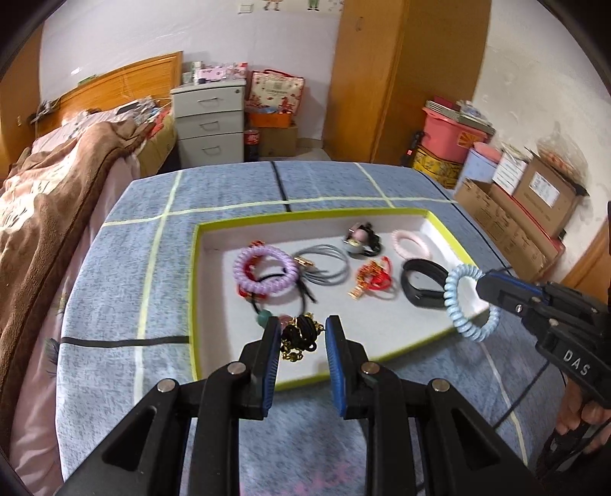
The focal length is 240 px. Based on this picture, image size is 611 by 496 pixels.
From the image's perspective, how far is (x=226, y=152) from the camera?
1.187m

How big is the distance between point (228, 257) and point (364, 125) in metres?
1.119

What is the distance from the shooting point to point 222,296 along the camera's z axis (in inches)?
7.45

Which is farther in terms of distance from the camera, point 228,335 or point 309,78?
point 309,78

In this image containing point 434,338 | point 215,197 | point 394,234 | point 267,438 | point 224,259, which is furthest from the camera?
point 215,197

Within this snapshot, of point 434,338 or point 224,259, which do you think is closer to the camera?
point 434,338

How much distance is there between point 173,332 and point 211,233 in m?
0.099

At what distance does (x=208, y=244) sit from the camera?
215 millimetres

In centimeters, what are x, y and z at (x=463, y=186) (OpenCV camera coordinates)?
(54.5, -25.9, 62.3)

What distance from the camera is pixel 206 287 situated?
0.190 metres

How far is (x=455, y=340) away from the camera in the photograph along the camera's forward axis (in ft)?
0.595

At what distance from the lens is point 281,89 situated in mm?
1202

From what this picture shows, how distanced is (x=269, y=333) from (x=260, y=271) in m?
0.113

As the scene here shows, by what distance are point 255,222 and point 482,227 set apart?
2.379 feet

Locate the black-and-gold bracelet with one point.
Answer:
(302,336)

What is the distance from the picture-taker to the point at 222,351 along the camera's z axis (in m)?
0.156

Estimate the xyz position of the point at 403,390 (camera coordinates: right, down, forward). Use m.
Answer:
(0.034, 0.043, 0.065)

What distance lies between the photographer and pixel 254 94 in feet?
3.912
